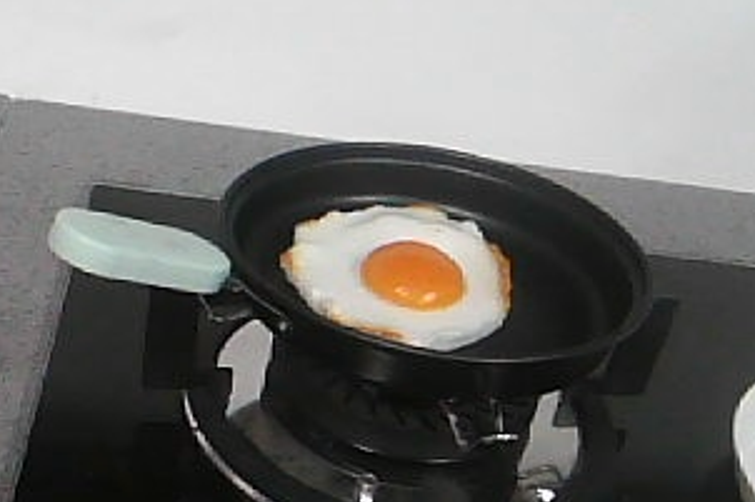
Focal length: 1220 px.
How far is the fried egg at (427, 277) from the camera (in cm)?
47.3
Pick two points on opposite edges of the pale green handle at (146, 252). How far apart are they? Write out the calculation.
True span ≈ 6.3 cm
Opposite edges: (48, 233), (227, 269)
Apparent span = sqrt((227 - 48)^2 + (269 - 233)^2) = 183 px
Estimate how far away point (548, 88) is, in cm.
71.6
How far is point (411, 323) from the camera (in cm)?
44.6
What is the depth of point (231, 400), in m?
0.491
